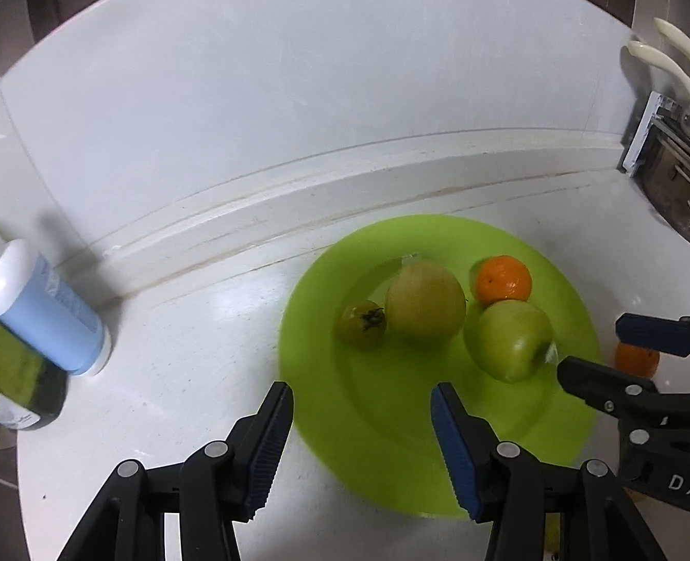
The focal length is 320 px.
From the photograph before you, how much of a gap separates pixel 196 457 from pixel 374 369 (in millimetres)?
137

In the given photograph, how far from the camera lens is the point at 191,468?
6.3 cm

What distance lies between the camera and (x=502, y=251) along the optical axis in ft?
0.753

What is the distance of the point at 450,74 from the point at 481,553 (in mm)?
349

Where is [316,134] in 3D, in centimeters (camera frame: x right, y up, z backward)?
(-2.4, 11.8, -23.5)

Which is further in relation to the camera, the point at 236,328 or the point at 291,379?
the point at 236,328

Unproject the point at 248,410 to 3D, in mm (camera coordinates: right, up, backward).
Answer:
(-63, -82, -185)

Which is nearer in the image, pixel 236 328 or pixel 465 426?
pixel 465 426

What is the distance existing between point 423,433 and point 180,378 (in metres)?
0.171

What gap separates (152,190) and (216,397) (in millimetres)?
168

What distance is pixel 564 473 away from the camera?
0.190 ft

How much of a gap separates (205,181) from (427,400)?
9.04 inches

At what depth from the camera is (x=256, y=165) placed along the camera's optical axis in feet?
0.780

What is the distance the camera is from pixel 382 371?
0.190 m

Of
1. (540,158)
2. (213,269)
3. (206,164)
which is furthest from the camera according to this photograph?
(540,158)

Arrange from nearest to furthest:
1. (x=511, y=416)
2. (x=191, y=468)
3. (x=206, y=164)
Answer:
(x=191, y=468), (x=511, y=416), (x=206, y=164)

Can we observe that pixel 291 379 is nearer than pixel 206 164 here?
Yes

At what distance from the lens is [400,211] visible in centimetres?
29.1

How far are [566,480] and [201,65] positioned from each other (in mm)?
274

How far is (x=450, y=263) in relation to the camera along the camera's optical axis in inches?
9.25

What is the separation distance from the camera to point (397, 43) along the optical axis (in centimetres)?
19.1

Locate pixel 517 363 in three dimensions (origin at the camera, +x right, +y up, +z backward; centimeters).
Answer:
(9.4, -4.4, -15.0)

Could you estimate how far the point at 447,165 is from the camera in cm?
28.1
